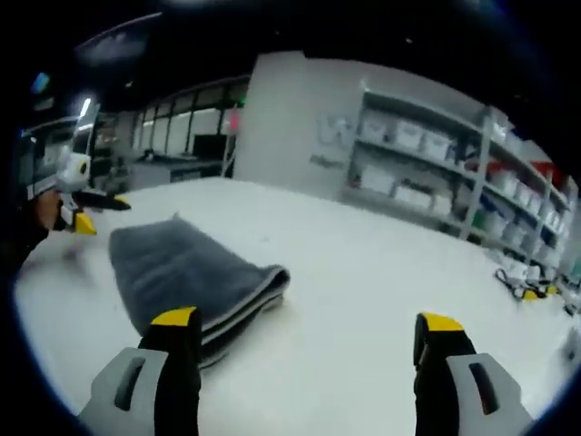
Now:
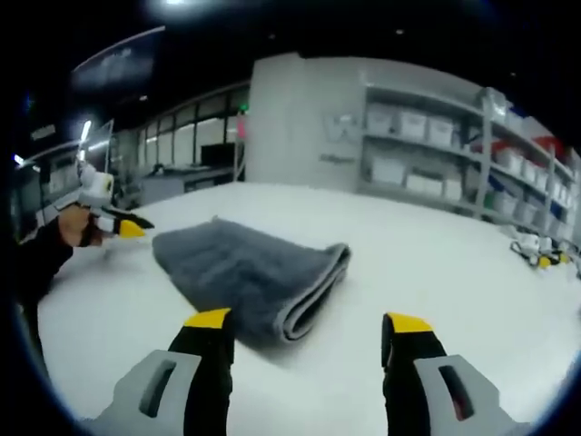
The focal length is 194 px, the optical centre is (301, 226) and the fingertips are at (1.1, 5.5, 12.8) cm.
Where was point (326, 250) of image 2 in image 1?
[265, 269]
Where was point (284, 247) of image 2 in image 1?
[226, 259]
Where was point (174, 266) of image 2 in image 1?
[117, 266]
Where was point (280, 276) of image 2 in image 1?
[205, 294]
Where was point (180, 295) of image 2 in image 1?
[119, 298]
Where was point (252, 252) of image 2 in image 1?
[192, 261]
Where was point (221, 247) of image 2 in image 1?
[166, 250]
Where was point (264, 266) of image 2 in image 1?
[195, 278]
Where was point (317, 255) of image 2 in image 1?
[252, 274]
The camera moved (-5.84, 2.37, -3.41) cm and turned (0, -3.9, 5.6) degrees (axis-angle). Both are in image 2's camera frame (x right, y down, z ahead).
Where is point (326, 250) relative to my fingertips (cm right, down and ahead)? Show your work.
Same point in image 1: (265, 269)
Lens distortion: small
With the camera's turn undone = (265, 269) rotated by (0, 3.9, -5.6) degrees = (283, 271)
Disparity in x = 283 - 326 = -43 px
Pixels from centre = 283 - 301 = -18 px
Depth = (focal length · move right - pixels from centre · move ahead) / disparity = (194 · (-5.84) - (-18) · (-3.41)) / (-43) = (-1132.96 - 61.38) / (-43) = -1194.34 / (-43) = 27.8 cm
Right of the camera = (x - centre x) · depth / focal length = (326 - 301) · 27.8 / 194 = 3.6 cm
Down from the camera = (y - centre y) · depth / focal length = (250 - 226) · 27.8 / 194 = 3.4 cm
From the fingertips = (right, down, depth) - fingertips = (3.6, 3.4, 27.8) - (1.1, 5.5, 12.8) = (2.5, -2.1, 15.0) cm
Between the fingers? no
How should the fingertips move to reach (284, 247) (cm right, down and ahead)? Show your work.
Same point in image 1: (226, 259)
Lens distortion: too large to triangulate
Estimated depth ≈ 30.3 cm
Right of the camera = (x - centre x) · depth / focal length = (284 - 301) · 30.3 / 194 = -2.7 cm
Down from the camera = (y - centre y) · depth / focal length = (247 - 226) · 30.3 / 194 = 3.3 cm
From the fingertips = (right, down, depth) - fingertips = (-2.7, 3.3, 30.3) - (1.1, 5.5, 12.8) = (-3.8, -2.2, 17.5) cm
Between the fingers? no
